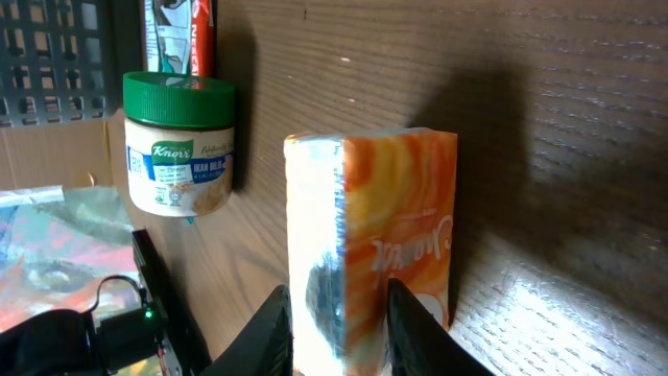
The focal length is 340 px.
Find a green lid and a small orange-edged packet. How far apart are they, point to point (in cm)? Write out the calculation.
Green lid: at (170, 99), depth ≈ 18.9 cm
Small orange-edged packet: at (372, 178), depth ≈ 8.4 cm
Difference across the image ≈ 11.0 cm
Depth difference = 18.9 − 8.4 = 10.5 cm
Distance = √(difference across the image² + depth difference²) = √(11.0² + 10.5²) = 15.2 cm
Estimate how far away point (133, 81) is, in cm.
19.0
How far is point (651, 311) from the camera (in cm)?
7.8
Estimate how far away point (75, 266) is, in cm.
89.1
